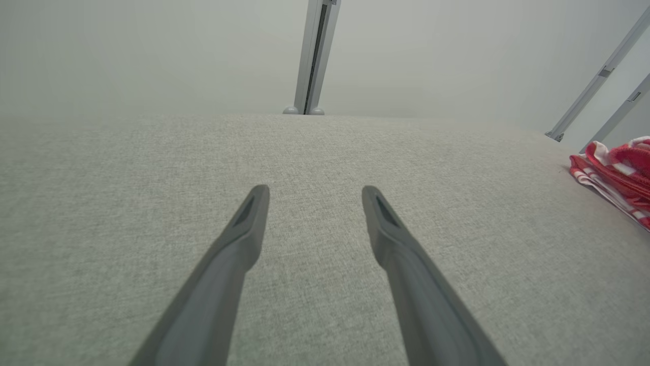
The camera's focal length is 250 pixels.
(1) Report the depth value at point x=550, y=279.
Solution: 167 millimetres
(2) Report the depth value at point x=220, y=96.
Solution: 542 millimetres
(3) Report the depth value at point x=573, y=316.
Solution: 148 millimetres
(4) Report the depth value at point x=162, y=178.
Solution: 177 millimetres
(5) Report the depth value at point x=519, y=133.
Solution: 434 millimetres
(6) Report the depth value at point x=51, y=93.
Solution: 435 millimetres
